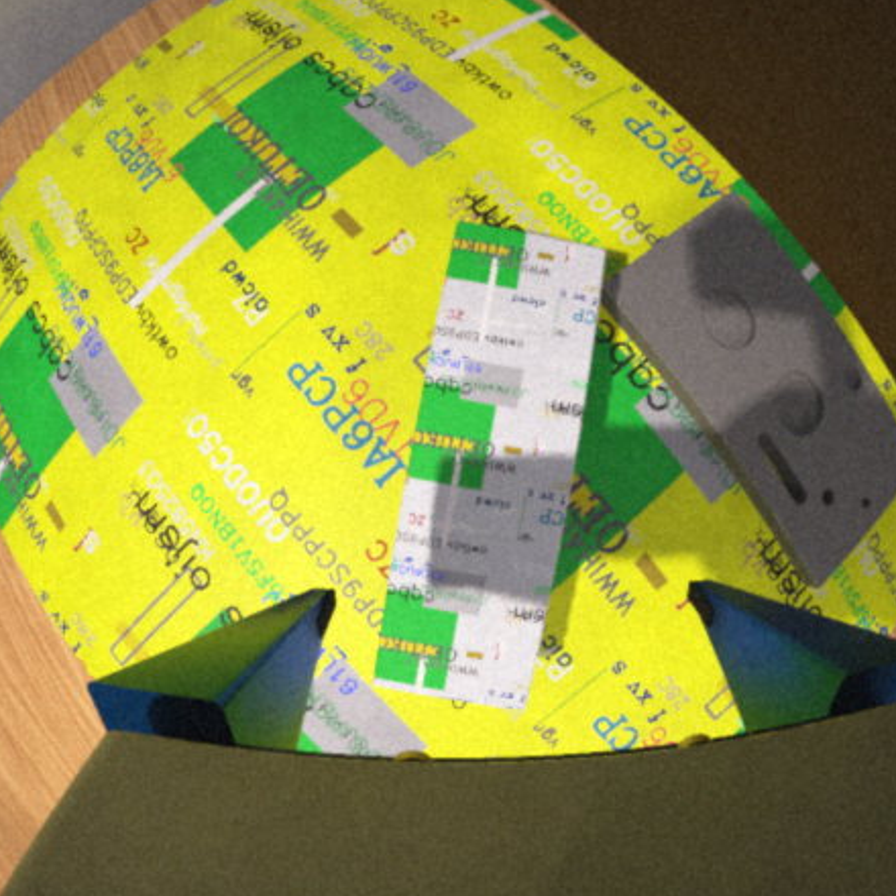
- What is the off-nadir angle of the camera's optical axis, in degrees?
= 4
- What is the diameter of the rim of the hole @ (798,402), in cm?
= 3
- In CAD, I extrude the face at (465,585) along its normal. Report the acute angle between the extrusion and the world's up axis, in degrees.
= 0
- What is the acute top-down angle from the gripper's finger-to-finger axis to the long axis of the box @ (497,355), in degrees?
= 79
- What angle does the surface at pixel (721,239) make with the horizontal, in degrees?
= 0
